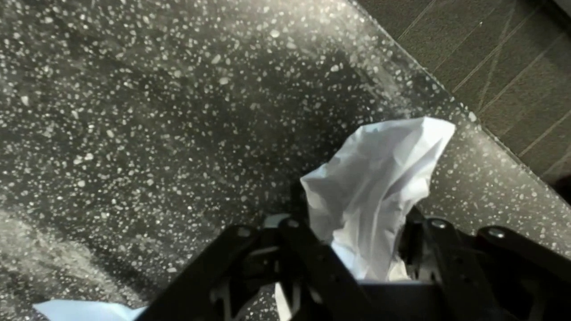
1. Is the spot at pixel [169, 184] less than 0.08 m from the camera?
no
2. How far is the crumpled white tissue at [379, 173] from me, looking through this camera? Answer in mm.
around 149 mm
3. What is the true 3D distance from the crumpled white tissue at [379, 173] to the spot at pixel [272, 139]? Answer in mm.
around 54 mm
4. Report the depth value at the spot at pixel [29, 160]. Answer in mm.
around 174 mm
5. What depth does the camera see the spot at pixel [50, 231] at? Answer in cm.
around 18.8 cm
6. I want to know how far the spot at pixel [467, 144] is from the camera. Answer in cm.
around 15.9 cm
